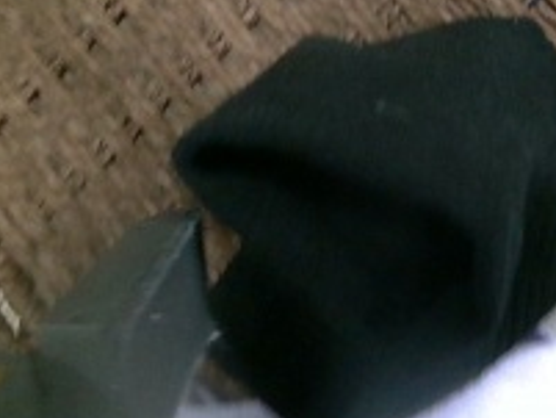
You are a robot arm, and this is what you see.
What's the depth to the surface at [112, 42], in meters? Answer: 0.166
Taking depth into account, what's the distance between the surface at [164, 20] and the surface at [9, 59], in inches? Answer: 1.7
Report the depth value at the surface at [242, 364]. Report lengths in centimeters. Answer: 13.6
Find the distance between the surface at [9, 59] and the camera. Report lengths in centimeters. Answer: 17.2
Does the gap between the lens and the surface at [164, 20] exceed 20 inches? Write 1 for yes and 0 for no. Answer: 0
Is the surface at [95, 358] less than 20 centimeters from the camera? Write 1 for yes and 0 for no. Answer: 1
